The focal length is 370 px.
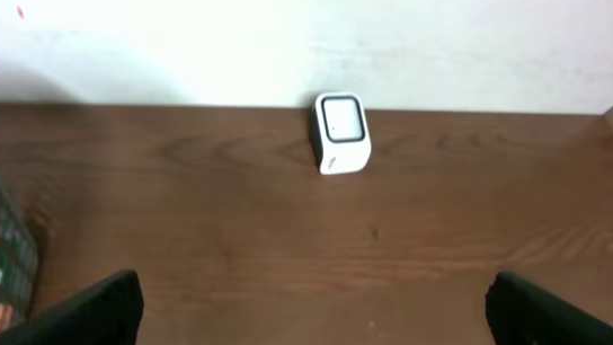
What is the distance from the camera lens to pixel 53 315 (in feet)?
0.23

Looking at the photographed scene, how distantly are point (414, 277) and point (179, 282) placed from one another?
0.35 metres

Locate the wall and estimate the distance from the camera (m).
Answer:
(285, 26), 0.551 m

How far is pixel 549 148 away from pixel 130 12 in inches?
34.90

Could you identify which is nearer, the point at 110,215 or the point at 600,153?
the point at 110,215

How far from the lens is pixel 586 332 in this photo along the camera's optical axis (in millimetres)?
64

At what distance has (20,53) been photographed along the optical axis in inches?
20.31

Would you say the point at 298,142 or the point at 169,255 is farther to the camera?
the point at 298,142

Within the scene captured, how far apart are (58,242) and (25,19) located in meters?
0.30

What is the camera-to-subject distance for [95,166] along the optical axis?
22.13 inches

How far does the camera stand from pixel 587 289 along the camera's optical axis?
25.45 inches

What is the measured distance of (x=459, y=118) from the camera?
2.659 ft

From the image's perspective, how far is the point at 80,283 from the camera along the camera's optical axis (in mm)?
475

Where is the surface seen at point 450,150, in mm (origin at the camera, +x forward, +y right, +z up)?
(752, 298, 46)

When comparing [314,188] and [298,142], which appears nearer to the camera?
[314,188]

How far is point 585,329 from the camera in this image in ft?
0.21

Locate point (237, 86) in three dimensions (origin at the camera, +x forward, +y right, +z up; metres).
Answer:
(0.640, -0.121, 0.151)

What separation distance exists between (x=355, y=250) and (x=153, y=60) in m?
0.43
